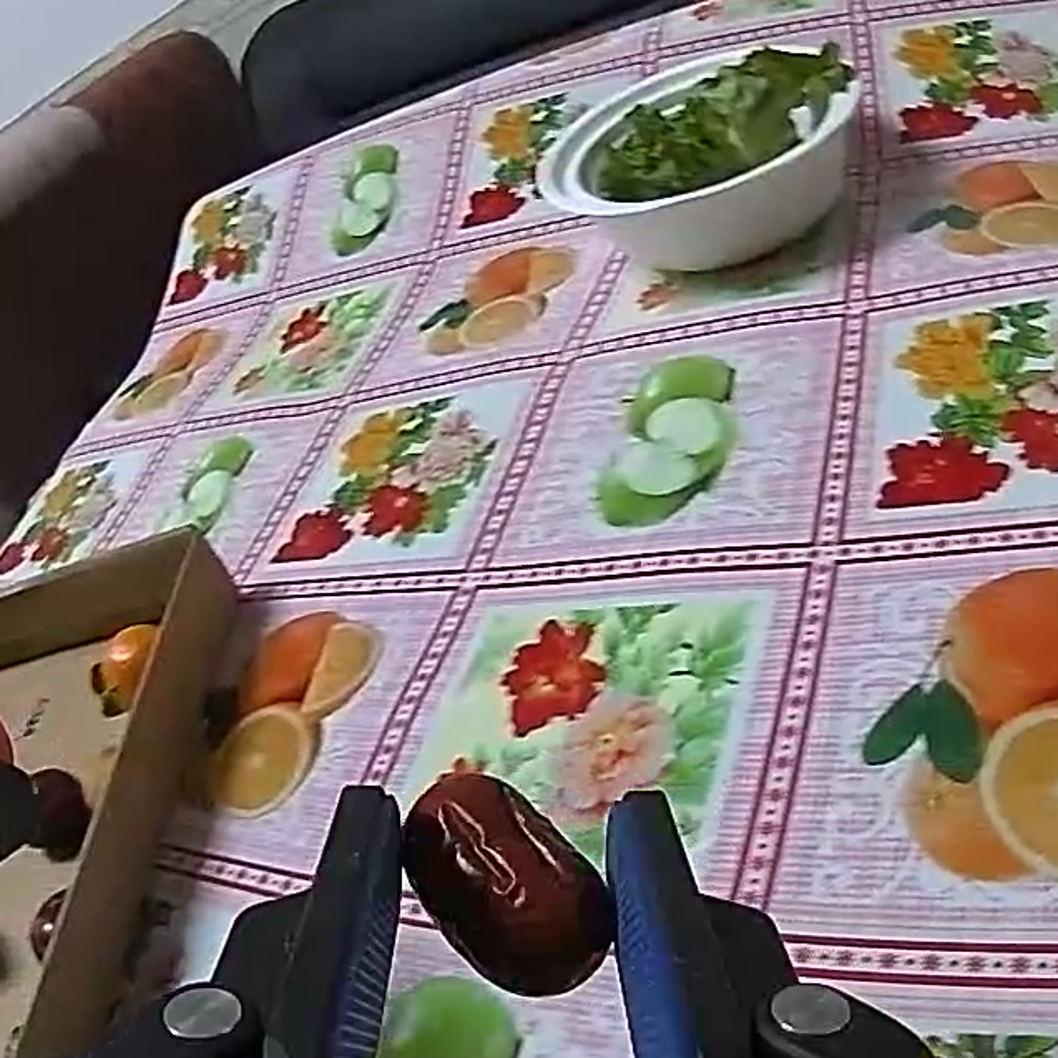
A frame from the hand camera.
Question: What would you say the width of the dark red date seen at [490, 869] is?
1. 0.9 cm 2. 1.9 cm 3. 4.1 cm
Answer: 2

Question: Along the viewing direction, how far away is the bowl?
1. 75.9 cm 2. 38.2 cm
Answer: 2

